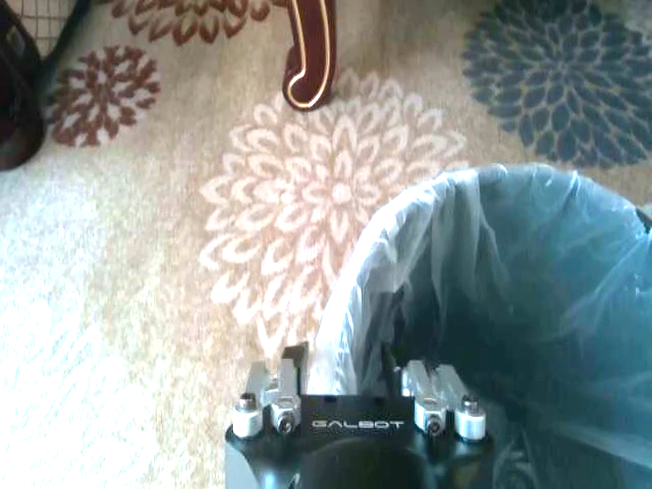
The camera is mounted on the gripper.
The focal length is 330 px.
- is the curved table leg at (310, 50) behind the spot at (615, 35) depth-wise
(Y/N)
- N.
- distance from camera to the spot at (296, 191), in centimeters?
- Somewhere near 61.3 centimeters.
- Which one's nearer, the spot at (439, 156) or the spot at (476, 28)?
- That's the spot at (439, 156).
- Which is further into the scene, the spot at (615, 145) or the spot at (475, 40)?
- Probably the spot at (475, 40).
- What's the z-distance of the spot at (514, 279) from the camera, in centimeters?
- Maybe 25.6 centimeters.
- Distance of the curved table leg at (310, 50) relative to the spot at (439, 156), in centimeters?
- 28.2 centimeters
